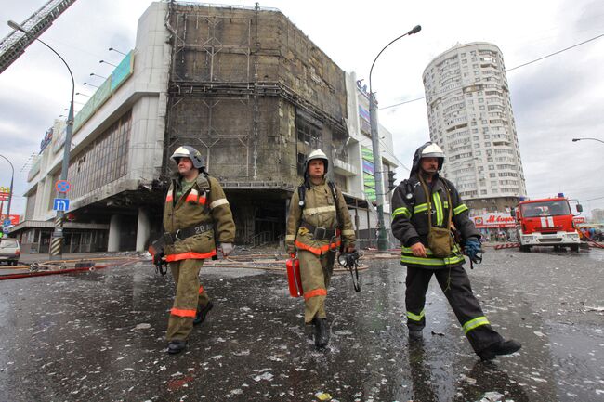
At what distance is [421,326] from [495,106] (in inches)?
3329

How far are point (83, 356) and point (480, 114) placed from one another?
8467 cm

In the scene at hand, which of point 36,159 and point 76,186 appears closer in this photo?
point 76,186

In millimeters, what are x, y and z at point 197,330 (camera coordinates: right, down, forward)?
(-1110, 1371, 3021)

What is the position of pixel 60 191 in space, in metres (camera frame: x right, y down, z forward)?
(-10.39, -0.40, 12.26)

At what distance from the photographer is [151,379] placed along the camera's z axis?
1972 mm

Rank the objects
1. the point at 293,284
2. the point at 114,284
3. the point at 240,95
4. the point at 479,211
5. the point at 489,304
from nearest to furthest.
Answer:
the point at 293,284 → the point at 489,304 → the point at 114,284 → the point at 240,95 → the point at 479,211

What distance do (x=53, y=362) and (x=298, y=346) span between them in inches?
78.2

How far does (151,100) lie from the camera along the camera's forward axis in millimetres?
21422

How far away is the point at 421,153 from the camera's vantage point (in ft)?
8.93

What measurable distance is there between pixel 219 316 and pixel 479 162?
266ft

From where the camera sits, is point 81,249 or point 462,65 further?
point 462,65

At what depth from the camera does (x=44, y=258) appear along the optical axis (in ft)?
59.6

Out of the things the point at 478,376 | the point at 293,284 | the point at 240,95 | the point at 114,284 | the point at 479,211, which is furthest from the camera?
the point at 479,211

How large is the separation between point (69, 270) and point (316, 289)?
8.60 m

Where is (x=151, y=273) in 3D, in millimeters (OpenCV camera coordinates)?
(-4164, 1999, 7848)

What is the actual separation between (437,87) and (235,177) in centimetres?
7676

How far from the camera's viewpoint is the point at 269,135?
848 inches

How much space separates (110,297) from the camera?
4.77m

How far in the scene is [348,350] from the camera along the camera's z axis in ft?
7.93

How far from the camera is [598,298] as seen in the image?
410 cm

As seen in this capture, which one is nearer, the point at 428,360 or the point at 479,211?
the point at 428,360

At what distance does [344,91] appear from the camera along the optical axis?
31.5 metres
